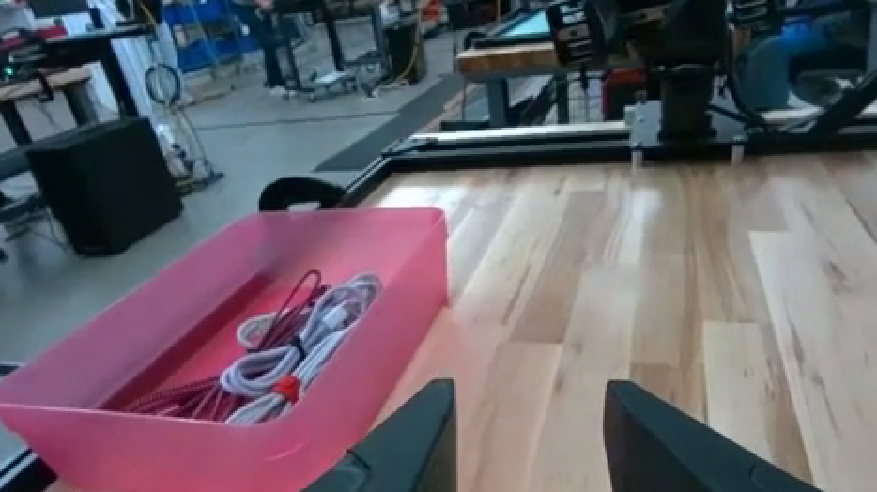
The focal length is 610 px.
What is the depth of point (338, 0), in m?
4.669
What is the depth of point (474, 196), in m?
0.661
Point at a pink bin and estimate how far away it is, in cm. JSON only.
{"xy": [158, 340], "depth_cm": 42.3}
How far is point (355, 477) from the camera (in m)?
0.070
